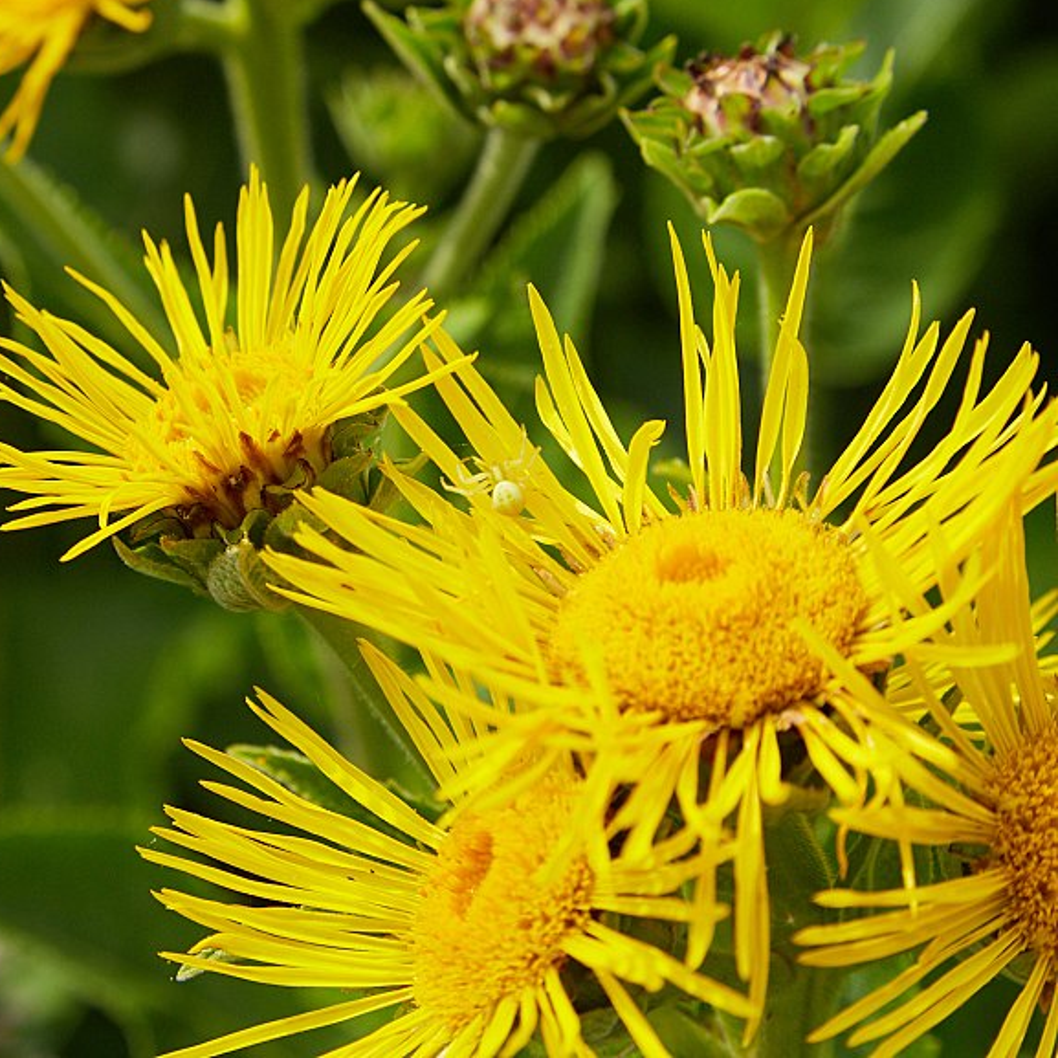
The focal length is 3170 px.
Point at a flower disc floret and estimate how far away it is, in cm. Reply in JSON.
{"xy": [716, 613], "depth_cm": 28.8}
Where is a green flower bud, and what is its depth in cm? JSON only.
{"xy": [769, 134], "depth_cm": 34.0}
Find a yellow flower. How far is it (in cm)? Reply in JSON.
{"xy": [213, 376], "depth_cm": 31.9}
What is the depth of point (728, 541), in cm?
29.7
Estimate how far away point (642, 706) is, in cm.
28.7
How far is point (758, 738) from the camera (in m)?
0.284
